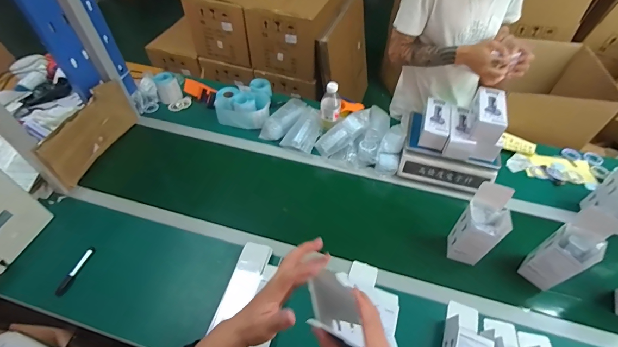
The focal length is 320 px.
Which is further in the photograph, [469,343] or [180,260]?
[180,260]

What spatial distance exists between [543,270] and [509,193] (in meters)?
0.249

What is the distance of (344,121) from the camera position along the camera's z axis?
41.23 inches

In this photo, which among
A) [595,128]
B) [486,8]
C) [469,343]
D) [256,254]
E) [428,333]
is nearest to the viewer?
[469,343]

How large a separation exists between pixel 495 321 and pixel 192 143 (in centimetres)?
110.7

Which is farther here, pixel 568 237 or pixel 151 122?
pixel 151 122

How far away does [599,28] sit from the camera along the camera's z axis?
69.89 inches

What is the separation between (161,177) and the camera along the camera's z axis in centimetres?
123.0

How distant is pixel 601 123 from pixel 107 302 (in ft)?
5.302

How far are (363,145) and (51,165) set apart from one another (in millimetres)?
969

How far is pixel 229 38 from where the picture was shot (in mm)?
1792

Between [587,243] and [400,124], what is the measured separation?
59.9 centimetres

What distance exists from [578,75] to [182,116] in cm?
165.9

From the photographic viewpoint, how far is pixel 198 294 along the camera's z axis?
827mm

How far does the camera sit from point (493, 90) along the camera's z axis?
933 millimetres

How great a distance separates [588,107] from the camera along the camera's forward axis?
1104 millimetres

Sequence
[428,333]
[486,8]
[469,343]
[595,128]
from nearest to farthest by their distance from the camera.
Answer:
[469,343], [428,333], [486,8], [595,128]

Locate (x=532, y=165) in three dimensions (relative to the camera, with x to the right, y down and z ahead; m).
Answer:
(0.757, -0.028, 1.072)

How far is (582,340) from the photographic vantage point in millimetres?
695

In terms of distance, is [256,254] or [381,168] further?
[381,168]

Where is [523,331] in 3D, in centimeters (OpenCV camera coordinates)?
(50.1, 37.0, 74.2)

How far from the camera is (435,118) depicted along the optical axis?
96.2 cm

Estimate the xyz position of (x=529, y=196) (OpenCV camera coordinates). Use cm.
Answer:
(72.3, 7.7, 104.2)
